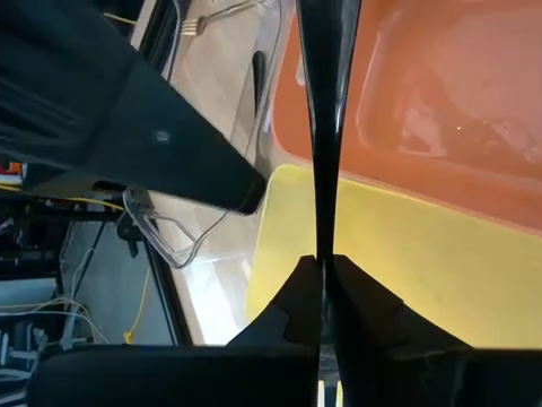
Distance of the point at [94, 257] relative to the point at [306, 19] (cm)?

415.5cm

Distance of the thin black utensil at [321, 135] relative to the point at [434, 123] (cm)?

18.9cm

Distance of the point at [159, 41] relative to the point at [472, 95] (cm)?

48.9cm

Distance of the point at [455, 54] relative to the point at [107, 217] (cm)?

313.0cm

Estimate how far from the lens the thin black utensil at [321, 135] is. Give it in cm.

8.2cm

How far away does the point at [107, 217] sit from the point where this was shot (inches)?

118.3in

